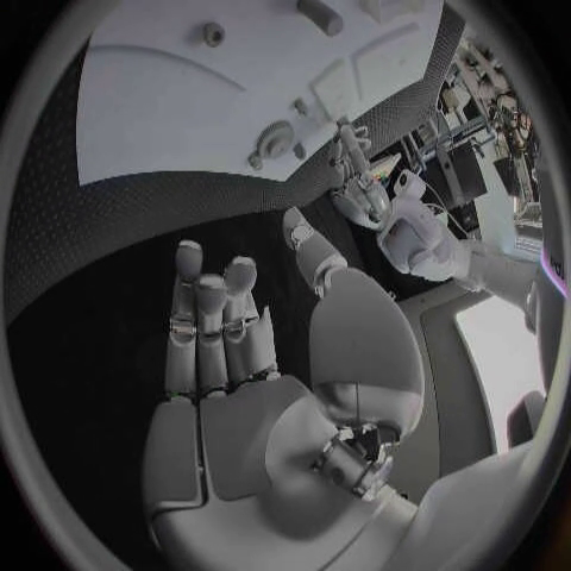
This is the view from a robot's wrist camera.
From the viewpoint of this photo, the point at (228,151) is 0.182 meters away.
From the viewpoint of this photo, the point at (251,119) is 0.152 meters away.
From the viewpoint of this photo, the gear at (276,143) is 0.193 meters away.
From the viewpoint of this photo, the point at (232,155) is 0.192 meters away.
From the viewpoint of this photo, the point at (155,171) is 0.131 meters away.
From the viewpoint of this photo, the point at (232,127) is 0.148 meters away.
